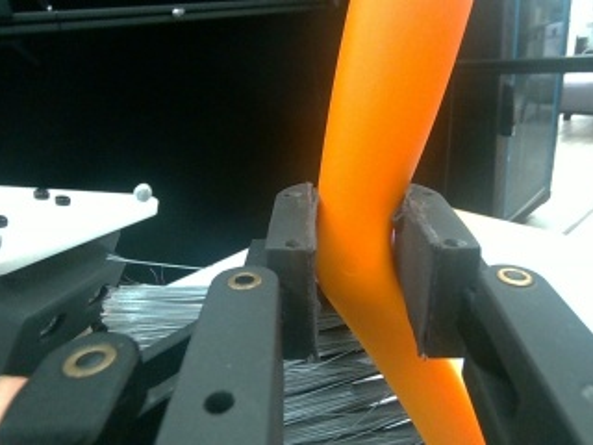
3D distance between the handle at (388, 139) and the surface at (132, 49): 107.3 centimeters.
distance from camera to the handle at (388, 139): 8.7 centimeters.
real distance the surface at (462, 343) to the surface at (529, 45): 172.6 centimeters.
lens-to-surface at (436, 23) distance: 8.0 centimeters.
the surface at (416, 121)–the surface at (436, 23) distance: 2.0 centimeters.
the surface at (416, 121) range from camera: 8.7 centimeters.
